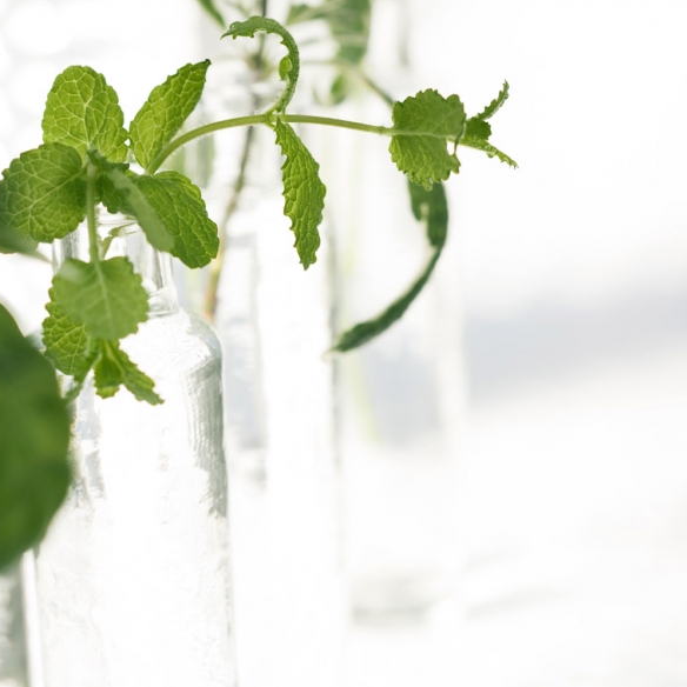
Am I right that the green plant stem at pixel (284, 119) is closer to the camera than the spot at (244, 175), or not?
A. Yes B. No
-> A.
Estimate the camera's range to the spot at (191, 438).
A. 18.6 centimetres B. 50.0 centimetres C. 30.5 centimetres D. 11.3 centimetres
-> B.
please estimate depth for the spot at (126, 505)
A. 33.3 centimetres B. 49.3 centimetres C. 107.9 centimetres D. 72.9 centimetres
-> B.
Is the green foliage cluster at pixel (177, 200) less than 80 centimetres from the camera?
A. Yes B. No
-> A.
